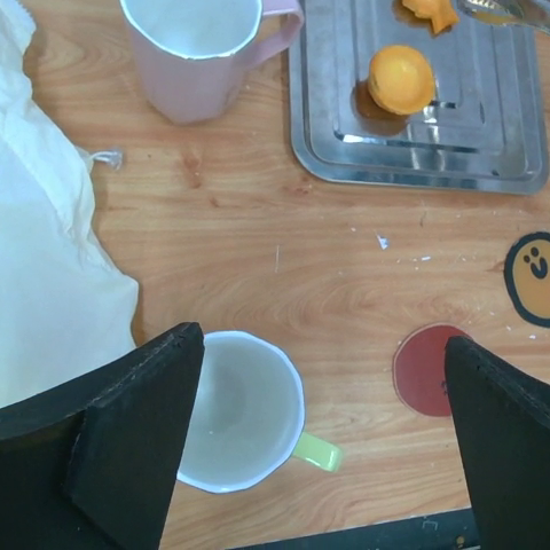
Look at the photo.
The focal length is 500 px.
**Question:** If the green handle slides right in the image, does the sideways gap between it and the pink mug get smaller?
**Answer:** no

**Question:** A cursor meant for the green handle was placed on the pink mug by mistake. Which direction, as seen in this photo, corrects it: left or right?
**Answer:** right

